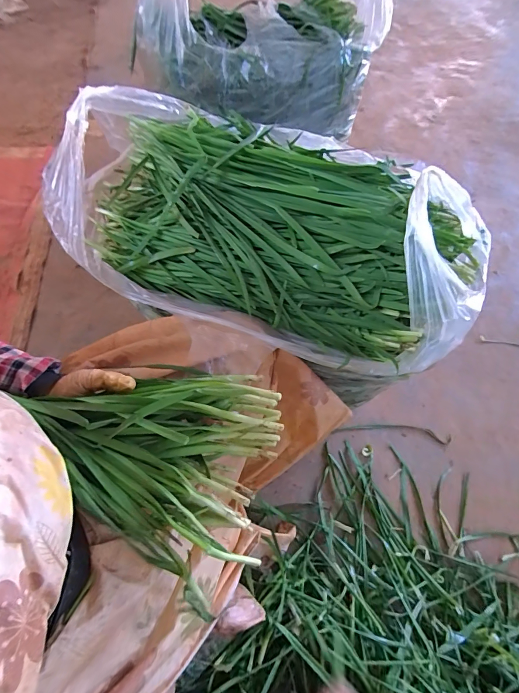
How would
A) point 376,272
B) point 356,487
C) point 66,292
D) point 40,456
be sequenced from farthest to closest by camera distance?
point 66,292 > point 356,487 > point 376,272 > point 40,456

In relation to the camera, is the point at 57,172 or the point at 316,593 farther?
the point at 316,593

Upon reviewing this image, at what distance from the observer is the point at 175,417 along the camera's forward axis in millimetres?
340

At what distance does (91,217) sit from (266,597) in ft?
2.22

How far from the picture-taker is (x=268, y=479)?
0.61 m

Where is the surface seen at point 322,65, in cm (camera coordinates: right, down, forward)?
(13.9, -61.6, 76.2)

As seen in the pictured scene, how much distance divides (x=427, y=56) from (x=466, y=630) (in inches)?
109.82

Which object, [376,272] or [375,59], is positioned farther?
[375,59]

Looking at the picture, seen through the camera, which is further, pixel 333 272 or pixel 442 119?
pixel 442 119

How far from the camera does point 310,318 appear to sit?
0.47m

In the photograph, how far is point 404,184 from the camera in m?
0.49

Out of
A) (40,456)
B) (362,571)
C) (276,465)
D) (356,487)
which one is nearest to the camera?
(40,456)

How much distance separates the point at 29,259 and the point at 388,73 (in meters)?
2.22

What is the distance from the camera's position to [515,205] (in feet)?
4.59

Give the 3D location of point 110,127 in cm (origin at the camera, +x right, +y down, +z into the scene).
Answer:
(-23.4, -34.4, 54.6)

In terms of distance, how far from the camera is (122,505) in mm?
305

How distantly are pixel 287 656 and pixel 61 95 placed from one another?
199.7 cm

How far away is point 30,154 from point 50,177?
3.487 feet

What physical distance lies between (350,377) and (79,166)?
19.05 inches

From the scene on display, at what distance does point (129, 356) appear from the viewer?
0.46 metres

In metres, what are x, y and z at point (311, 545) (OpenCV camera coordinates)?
(0.103, 0.392, 0.686)

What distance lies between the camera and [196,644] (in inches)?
15.47

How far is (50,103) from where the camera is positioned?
1.44 m
